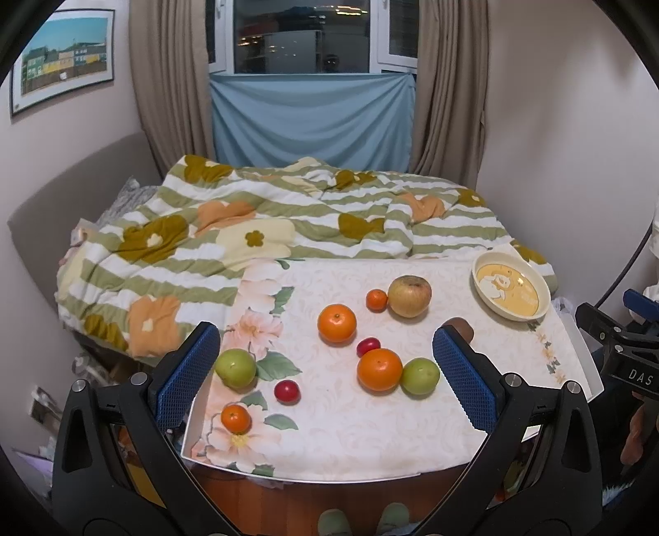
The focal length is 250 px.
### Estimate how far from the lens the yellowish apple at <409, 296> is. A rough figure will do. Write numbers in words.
three hundred seventy millimetres

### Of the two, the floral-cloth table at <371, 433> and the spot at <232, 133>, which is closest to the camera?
the floral-cloth table at <371, 433>

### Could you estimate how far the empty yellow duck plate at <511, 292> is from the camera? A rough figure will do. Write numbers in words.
four hundred thirty millimetres

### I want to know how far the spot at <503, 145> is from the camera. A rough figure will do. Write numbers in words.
one thousand fifty-seven millimetres

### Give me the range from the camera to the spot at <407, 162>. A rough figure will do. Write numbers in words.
one thousand six hundred twenty-nine millimetres

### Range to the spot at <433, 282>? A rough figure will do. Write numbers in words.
four hundred sixty-nine millimetres

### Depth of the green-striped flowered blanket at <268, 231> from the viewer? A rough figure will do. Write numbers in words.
eight hundred sixty-seven millimetres

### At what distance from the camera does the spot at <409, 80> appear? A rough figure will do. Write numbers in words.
one thousand two hundred seventy-nine millimetres

